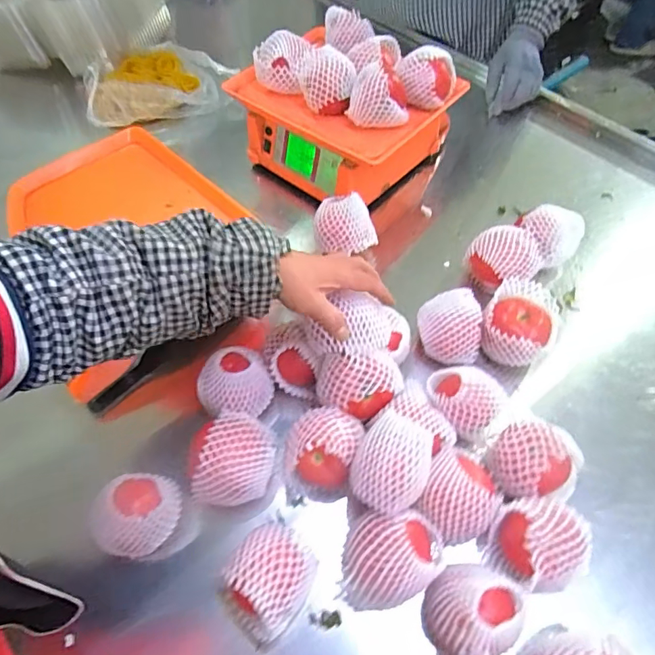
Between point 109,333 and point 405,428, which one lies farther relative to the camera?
point 405,428

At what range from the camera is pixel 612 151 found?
79.4 cm

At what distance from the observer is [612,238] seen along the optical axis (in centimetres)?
69.3

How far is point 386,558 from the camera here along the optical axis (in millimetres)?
405

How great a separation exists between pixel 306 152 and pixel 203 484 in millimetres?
503

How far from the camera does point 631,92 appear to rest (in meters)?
2.174

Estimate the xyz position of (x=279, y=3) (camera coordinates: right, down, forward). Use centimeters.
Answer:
(-14.8, -99.5, 143.8)

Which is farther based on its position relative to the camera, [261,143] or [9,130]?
[9,130]

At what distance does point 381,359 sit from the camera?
49.6 centimetres

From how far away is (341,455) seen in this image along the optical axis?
45.3 cm

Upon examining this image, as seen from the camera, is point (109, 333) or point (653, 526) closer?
point (109, 333)

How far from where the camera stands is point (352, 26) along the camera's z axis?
712 millimetres

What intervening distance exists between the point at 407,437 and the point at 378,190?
45.1cm

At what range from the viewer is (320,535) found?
736mm

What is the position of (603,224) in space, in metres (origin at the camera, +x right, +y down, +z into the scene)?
(0.419, -0.156, 0.712)

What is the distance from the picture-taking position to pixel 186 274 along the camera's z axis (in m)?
0.389

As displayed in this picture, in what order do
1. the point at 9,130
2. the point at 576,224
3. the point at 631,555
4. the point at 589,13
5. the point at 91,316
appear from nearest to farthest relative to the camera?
the point at 91,316
the point at 631,555
the point at 576,224
the point at 9,130
the point at 589,13

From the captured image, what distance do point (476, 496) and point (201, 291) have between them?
1.012 ft

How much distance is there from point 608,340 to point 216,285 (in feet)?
1.619

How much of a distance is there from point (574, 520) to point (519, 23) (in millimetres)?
836

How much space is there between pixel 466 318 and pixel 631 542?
0.900 ft

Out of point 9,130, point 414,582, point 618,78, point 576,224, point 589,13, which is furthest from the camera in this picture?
point 618,78

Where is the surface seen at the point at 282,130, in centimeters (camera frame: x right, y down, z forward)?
(-6.9, -30.0, 71.4)
